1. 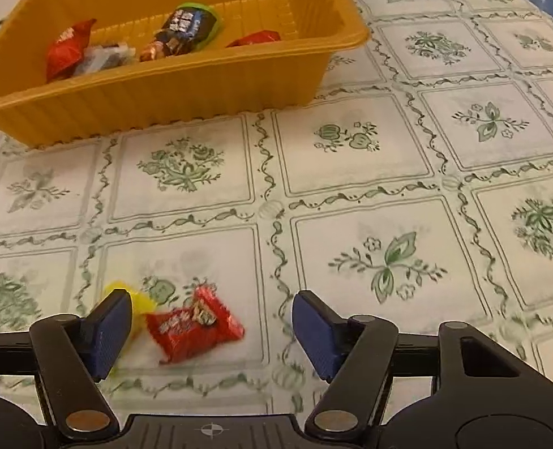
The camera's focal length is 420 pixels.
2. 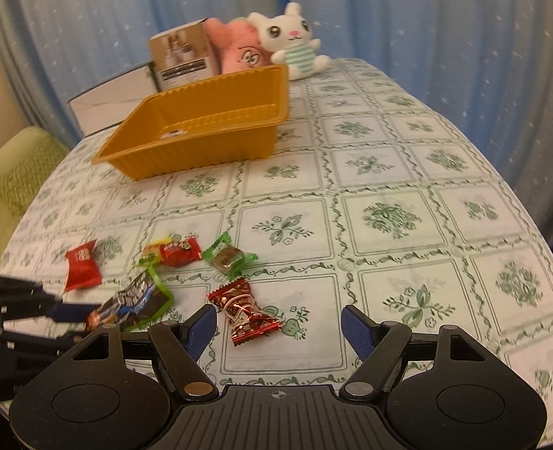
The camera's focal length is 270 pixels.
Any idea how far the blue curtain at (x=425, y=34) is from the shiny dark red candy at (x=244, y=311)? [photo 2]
~84.4 centimetres.

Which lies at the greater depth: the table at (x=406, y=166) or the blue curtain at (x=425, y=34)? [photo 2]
The blue curtain.

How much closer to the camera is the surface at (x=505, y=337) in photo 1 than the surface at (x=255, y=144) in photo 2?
14.1 centimetres.

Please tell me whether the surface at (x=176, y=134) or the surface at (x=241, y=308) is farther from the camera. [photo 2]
The surface at (x=176, y=134).

